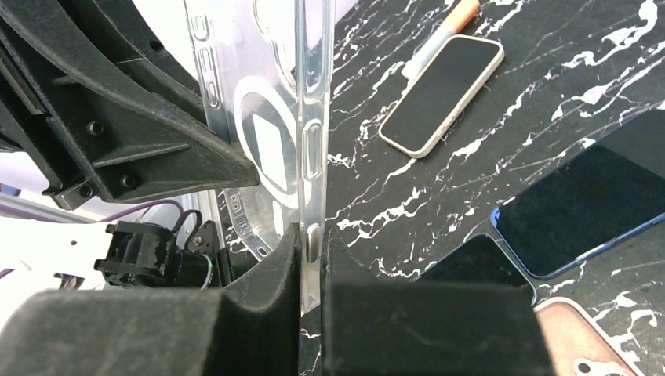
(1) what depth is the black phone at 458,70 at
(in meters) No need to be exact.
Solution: I'd estimate 0.38 m.
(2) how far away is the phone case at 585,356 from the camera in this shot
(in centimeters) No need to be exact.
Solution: 22 cm, roughly.
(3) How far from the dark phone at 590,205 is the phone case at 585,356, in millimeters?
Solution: It comes to 108 mm.
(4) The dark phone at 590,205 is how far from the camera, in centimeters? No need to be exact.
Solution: About 26 cm from the camera.
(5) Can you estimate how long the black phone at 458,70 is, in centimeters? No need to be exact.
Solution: close to 15 cm
